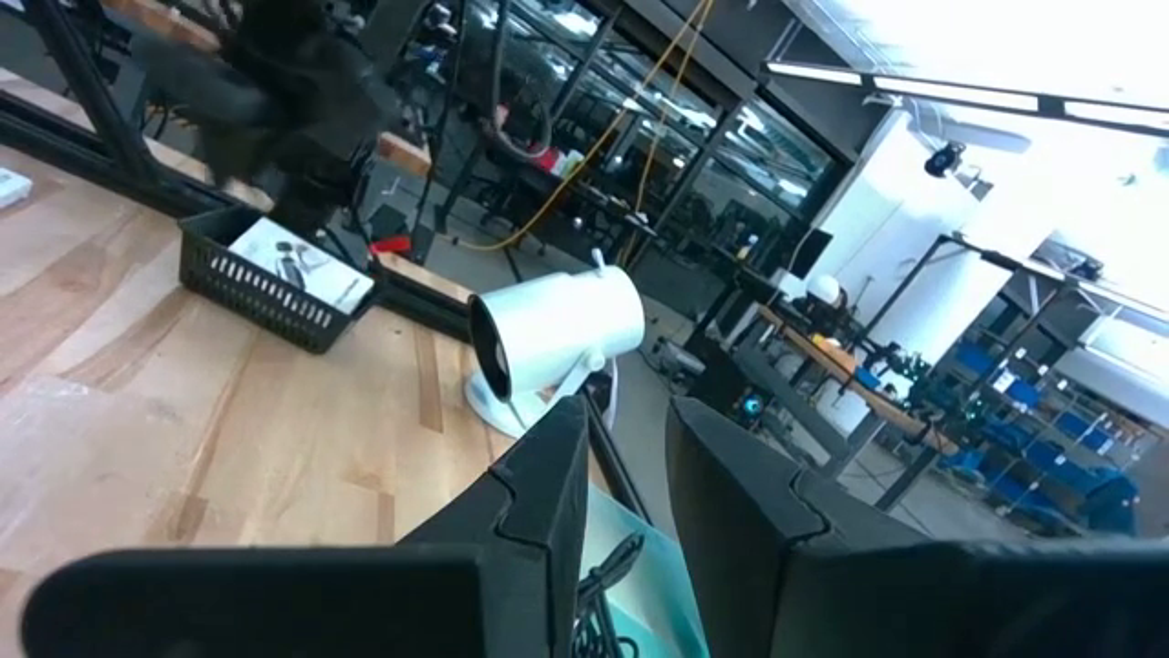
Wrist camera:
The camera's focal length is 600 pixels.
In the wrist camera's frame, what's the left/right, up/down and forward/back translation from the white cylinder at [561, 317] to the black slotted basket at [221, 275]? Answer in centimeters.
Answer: left by 26.7 / up by 3.2 / back by 8.0
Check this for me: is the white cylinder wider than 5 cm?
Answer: yes
